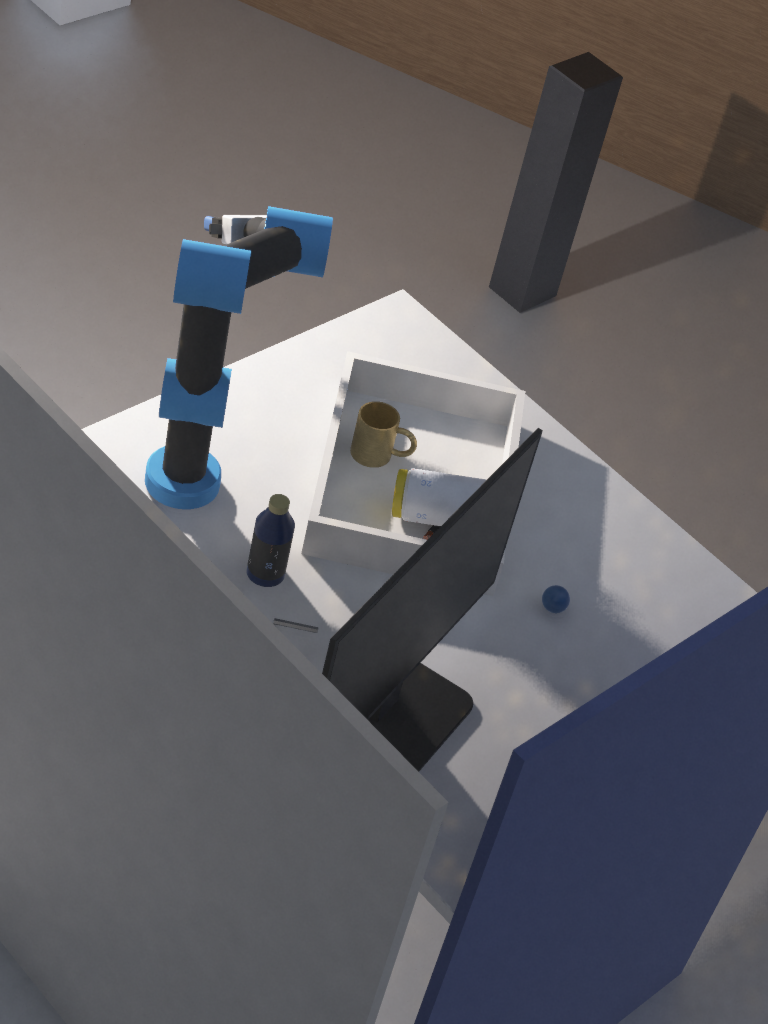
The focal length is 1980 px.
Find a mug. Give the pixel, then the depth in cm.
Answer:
[378,435], 311.3 cm

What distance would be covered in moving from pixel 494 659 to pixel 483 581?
0.454ft

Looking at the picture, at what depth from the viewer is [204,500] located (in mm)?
3028

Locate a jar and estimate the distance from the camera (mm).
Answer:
[430, 495], 3023 mm

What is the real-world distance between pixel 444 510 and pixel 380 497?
137 mm

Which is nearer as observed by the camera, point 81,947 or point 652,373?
point 81,947

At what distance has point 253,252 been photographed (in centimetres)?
279.6

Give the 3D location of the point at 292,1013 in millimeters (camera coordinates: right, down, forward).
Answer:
(-126, 689, 2715)

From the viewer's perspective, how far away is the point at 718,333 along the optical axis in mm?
5067

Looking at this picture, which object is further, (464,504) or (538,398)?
(538,398)

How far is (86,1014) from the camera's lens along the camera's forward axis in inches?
130.34

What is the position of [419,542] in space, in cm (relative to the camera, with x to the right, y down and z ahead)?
(5.3, 4.6, 296.3)

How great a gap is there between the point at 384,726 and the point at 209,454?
55.5 cm

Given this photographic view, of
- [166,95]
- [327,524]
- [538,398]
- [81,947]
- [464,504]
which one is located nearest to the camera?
[464,504]

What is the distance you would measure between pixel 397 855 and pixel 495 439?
42.45 inches

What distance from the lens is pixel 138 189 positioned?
5.06 meters

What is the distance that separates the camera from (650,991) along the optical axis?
3.61 metres

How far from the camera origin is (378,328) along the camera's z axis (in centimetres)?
341.2

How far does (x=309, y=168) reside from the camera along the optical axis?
525.5 centimetres
